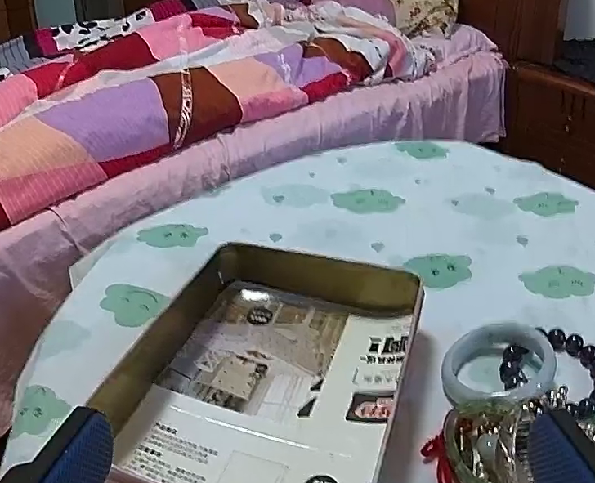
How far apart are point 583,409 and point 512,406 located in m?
0.059

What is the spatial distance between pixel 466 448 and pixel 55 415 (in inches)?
9.67

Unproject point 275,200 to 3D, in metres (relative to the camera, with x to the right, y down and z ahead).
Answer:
(-0.022, -0.041, 0.499)

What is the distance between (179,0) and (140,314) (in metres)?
2.331

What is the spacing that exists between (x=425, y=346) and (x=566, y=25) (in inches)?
74.07

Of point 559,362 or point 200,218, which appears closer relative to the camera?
point 559,362

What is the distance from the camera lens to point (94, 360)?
323 millimetres

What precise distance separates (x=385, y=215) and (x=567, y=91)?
133.2 cm

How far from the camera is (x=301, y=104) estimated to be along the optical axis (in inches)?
47.36

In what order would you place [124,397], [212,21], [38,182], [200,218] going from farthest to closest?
[212,21], [38,182], [200,218], [124,397]

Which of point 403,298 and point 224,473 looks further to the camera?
point 403,298

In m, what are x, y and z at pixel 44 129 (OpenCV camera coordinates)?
(-0.489, -0.220, 0.870)

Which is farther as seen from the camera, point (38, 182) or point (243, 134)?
point (243, 134)

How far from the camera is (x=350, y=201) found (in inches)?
19.41

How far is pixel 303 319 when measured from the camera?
1.167ft

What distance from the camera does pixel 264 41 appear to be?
136.2 cm

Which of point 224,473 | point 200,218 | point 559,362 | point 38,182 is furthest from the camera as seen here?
point 38,182

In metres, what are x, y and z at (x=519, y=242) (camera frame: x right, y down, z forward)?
(0.199, -0.001, 0.422)

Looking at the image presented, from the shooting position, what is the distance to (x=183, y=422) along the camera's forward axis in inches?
10.95

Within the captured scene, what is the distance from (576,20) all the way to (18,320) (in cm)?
204.0

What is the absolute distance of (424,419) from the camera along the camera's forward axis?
27.8 cm

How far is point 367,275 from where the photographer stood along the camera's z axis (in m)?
0.345

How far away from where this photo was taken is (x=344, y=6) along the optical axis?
1.628 meters
